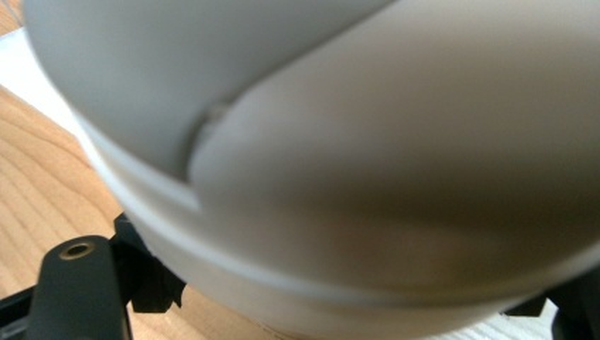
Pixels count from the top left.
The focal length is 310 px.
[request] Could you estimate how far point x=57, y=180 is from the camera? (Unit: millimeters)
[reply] 172 mm
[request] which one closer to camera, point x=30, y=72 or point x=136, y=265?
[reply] point x=136, y=265
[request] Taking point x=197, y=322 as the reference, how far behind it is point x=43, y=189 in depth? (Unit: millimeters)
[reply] 37 mm
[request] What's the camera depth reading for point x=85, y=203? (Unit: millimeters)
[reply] 164 mm
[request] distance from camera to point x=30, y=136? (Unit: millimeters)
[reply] 191 mm
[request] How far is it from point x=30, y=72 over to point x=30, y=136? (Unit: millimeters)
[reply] 48 mm
